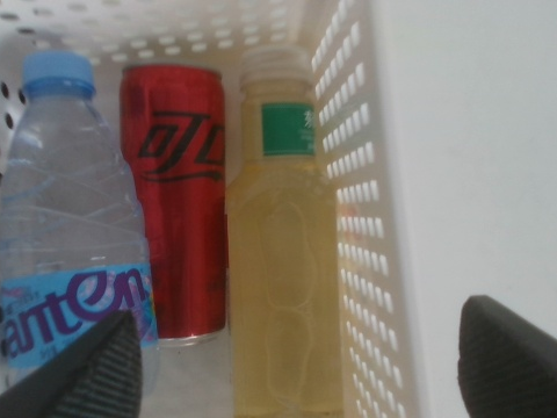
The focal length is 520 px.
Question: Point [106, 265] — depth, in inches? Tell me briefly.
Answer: The camera is separated from point [106, 265] by 9.1 in.

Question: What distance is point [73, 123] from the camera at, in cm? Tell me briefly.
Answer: Measured from the camera, point [73, 123] is 24.2 cm away.

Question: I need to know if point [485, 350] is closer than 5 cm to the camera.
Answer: no

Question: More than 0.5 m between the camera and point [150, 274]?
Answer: no

